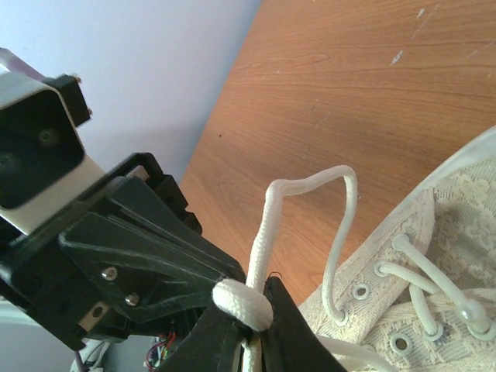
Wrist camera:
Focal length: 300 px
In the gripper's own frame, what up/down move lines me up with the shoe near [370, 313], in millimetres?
down by 41
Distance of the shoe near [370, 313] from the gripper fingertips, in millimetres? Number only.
74
